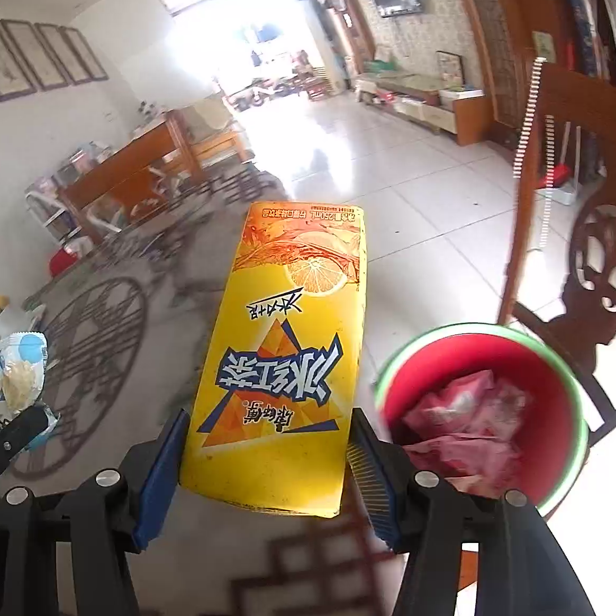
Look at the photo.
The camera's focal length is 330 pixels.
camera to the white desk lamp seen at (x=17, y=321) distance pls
63.3 centimeters
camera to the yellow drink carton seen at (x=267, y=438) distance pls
10.2 centimeters
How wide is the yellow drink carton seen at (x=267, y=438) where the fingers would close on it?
5.4 centimeters
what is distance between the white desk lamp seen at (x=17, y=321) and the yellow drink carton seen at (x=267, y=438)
81.7 centimeters
